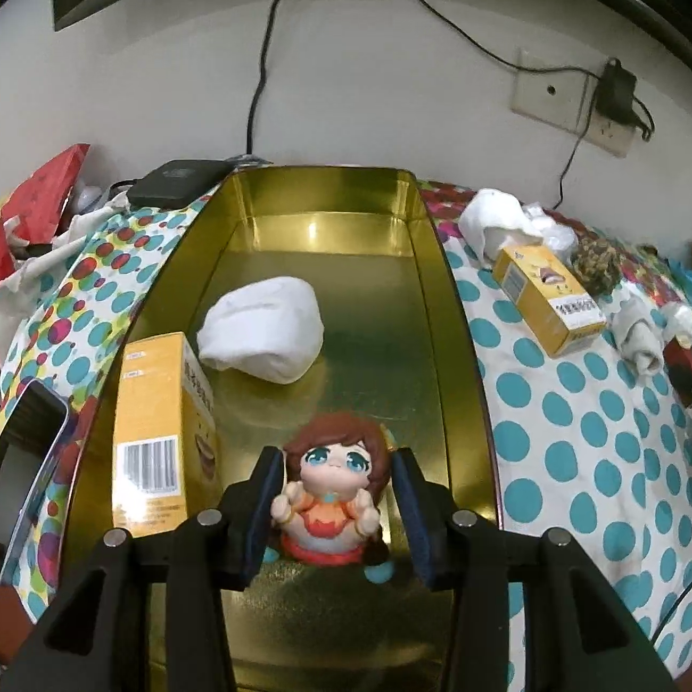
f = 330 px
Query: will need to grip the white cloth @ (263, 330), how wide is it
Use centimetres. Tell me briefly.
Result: Width-wise, the white cloth @ (263, 330) comes in at 6.0 centimetres.
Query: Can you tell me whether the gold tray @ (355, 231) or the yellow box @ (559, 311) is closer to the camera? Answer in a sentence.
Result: Of the gold tray @ (355, 231) and the yellow box @ (559, 311), the shallower in depth is the yellow box.
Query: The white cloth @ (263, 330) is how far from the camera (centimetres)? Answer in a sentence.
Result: The z-distance from the camera to the white cloth @ (263, 330) is 14.3 centimetres.
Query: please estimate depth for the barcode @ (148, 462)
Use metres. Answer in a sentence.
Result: In camera coordinates, the barcode @ (148, 462) has a depth of 0.096 metres.
